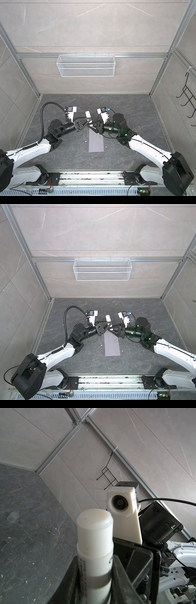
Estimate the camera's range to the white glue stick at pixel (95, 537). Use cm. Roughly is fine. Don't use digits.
six centimetres
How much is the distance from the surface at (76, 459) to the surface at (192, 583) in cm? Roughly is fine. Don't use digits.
seventy-eight centimetres
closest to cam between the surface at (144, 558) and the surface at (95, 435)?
the surface at (144, 558)
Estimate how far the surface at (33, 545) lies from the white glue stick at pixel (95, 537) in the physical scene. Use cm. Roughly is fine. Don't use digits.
forty-one centimetres
